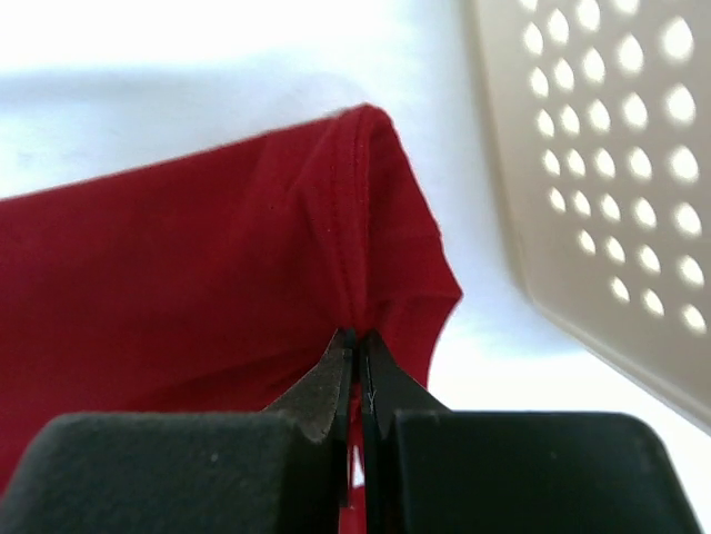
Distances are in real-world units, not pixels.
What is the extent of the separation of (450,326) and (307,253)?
0.065 meters

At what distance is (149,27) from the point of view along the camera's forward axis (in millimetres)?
126

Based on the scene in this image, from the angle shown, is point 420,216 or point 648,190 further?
point 420,216

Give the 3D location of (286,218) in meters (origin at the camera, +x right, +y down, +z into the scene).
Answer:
(-0.023, -0.016, 0.136)

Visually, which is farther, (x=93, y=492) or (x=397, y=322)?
(x=397, y=322)

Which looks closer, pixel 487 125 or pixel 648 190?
pixel 648 190

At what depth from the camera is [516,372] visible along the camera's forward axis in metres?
0.179

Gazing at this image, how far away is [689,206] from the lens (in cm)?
7.8

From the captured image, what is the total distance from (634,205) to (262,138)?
0.103 metres

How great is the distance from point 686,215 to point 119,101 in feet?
0.482

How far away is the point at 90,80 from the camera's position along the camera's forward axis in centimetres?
12.7

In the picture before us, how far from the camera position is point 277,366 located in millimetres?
148

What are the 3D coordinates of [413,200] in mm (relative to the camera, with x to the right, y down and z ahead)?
(18, -23, 148)

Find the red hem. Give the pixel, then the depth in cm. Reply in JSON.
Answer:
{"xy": [356, 200], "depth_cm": 13.6}

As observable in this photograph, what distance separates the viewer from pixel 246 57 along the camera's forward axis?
0.133m

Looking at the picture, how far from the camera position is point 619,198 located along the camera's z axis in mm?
95

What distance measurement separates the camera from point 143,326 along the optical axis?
13.9 centimetres

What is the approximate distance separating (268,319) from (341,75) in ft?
0.271
